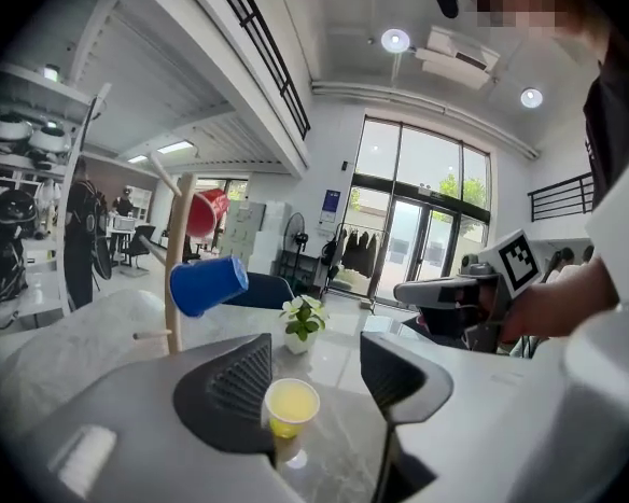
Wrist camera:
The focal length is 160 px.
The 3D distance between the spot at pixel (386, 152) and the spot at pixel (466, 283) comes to 425.7cm.
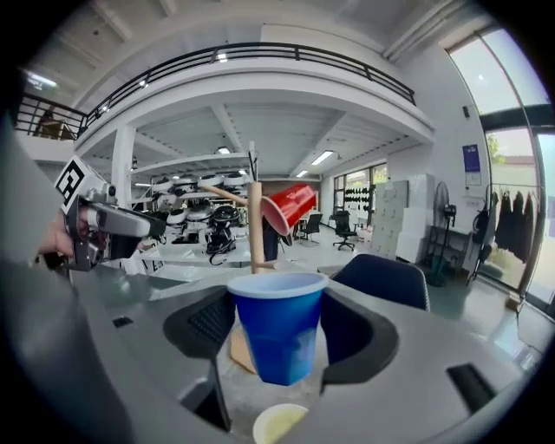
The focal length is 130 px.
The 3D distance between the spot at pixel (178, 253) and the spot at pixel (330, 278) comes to 205.5cm.
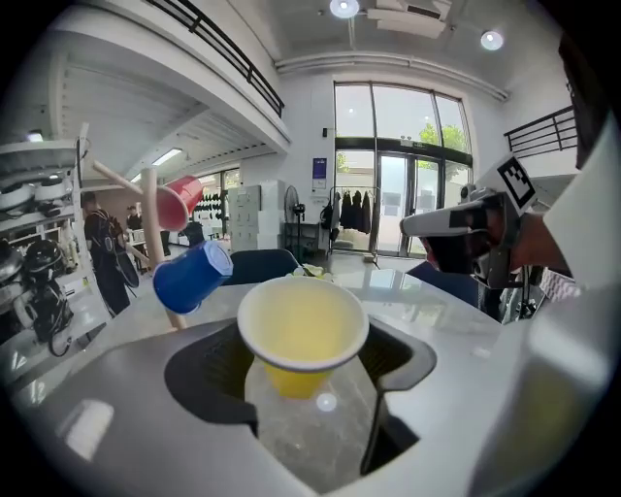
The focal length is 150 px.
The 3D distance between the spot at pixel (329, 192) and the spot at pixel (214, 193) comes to 363.8cm.
